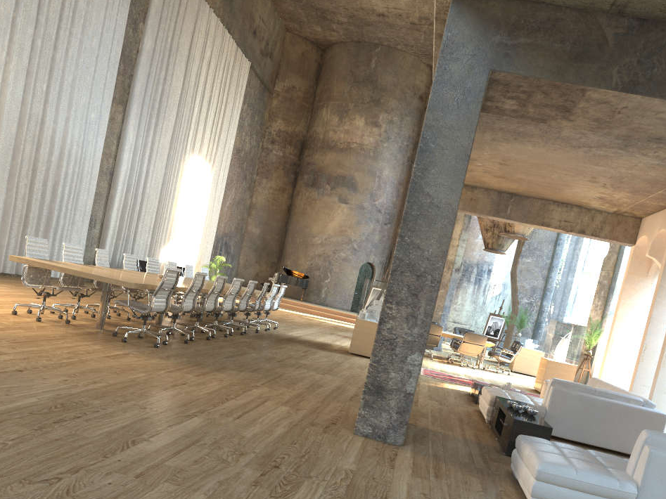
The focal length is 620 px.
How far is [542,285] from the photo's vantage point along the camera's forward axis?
738 inches

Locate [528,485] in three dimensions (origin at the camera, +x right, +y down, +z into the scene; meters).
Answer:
(1.40, 1.68, 4.21)

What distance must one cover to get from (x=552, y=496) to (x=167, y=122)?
54.1ft

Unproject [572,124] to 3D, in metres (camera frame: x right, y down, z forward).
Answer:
(2.32, -1.20, 6.21)

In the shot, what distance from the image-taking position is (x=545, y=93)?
5.61m

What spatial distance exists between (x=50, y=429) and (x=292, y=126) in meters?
25.8

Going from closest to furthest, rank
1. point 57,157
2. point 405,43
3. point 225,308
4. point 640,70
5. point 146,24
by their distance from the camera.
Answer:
point 640,70 < point 225,308 < point 57,157 < point 146,24 < point 405,43

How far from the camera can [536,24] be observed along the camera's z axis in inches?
211

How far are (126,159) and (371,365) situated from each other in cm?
1298

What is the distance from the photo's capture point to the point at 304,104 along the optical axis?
29.0 meters

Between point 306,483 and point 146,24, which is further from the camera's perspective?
point 146,24

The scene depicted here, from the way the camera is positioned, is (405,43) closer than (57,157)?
No

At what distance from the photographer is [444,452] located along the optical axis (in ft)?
17.4

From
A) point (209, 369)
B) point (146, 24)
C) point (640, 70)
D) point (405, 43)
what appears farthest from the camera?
point (405, 43)

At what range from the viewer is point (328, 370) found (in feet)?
29.6

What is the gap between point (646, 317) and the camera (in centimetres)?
2388

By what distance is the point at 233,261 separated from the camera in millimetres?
26948

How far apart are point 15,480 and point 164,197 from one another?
54.9ft

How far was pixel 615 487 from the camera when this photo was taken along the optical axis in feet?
13.2

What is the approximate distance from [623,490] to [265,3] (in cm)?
2421

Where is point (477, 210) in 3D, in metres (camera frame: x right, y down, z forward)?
(2.95, -0.78, 12.88)

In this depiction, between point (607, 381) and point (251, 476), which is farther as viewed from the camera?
point (607, 381)

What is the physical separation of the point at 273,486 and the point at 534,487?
73.9 inches
